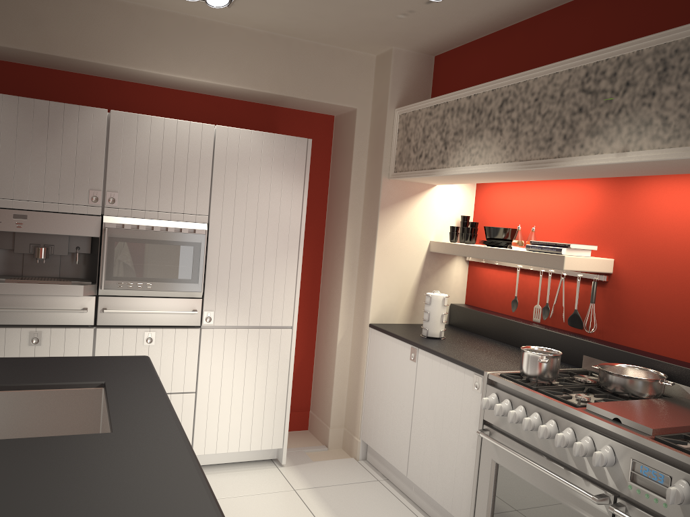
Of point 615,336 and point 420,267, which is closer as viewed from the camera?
point 615,336

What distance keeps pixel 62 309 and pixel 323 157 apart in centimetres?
232

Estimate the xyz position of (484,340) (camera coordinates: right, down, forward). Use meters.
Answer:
(0.94, 0.58, 4.03)

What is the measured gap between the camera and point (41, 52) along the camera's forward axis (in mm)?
3597

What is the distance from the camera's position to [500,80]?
3232 millimetres

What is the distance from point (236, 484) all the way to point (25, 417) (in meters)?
1.90

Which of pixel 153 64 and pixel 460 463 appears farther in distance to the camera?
pixel 153 64

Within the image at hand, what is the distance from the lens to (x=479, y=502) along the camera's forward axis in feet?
10.2

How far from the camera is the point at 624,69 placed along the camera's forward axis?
8.24ft

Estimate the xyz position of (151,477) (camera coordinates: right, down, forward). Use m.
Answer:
(-0.49, 0.57, 1.52)

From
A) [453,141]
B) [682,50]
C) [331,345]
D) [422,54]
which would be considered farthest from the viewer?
[331,345]

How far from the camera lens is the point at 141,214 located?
3.62 m

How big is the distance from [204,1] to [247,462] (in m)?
3.05

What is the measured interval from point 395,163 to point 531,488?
2342 mm

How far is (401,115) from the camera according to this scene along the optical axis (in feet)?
13.9

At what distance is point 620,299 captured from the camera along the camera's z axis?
3370mm

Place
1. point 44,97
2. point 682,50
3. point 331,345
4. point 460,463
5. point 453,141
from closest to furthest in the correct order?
point 682,50 → point 460,463 → point 453,141 → point 44,97 → point 331,345

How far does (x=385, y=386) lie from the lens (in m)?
4.10

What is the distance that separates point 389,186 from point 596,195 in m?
1.41

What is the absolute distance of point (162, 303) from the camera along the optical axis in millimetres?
3714

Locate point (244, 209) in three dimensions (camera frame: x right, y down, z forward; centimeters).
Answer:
(-65, -30, 388)

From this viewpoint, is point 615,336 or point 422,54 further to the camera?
point 422,54

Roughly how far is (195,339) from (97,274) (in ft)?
2.37
